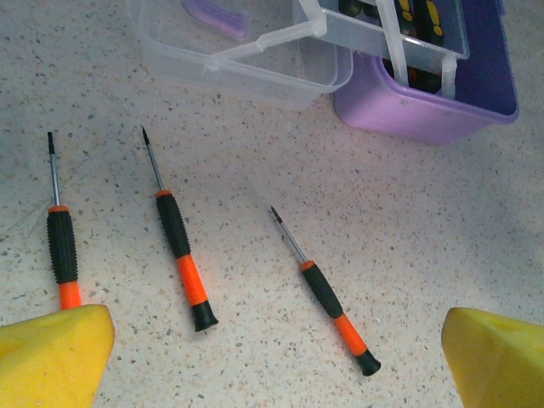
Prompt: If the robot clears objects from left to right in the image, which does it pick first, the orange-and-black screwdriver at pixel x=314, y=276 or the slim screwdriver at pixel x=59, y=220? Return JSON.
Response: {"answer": "the slim screwdriver"}

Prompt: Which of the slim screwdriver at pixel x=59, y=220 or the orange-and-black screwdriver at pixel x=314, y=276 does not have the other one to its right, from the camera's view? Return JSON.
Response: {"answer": "the orange-and-black screwdriver"}

